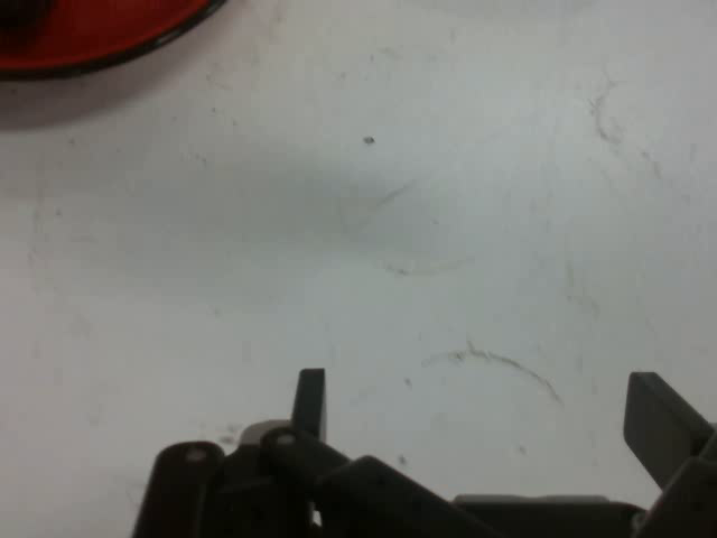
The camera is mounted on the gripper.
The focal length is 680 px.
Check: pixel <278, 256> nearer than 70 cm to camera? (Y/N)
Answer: Y
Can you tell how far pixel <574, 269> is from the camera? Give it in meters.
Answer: Roughly 0.332 m.
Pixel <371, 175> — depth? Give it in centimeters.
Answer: I'd say 32.4 cm.
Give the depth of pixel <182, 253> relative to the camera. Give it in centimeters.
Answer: Somewhere near 31.1 cm.
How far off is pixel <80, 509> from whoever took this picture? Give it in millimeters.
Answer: Depth: 297 mm.
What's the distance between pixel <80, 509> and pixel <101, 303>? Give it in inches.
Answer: Roughly 3.5 in in a straight line.
